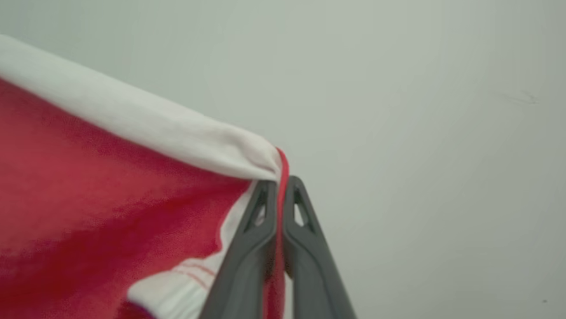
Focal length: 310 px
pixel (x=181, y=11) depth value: 18.8 inches
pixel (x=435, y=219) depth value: 18.6 inches
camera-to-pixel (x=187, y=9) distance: 18.8 inches
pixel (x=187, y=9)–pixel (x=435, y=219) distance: 19.7 inches
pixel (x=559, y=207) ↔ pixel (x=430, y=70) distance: 10.5 inches
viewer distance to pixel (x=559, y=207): 17.2 inches
